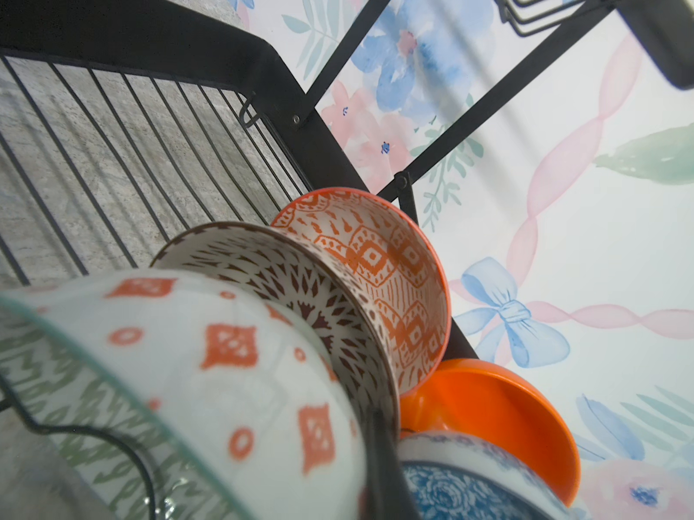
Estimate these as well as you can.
How far from the camera would you say the spot at pixel (499, 359) is? (in mm) -> 370
Is the spot at pixel (584, 469) at less than 570 millimetres from the camera? Return a boolean. -> true
Which is at less depth: the spot at pixel (537, 436) or the spot at pixel (391, 87)? -> spot at pixel (537, 436)
From where this photo was taken, how far away is the spot at pixel (181, 100)? (in mm) -> 247
For this image, determine the depth of the spot at pixel (548, 91). (in mm) -> 271
What is the depth value of the spot at pixel (635, 190)? (in mm) -> 264
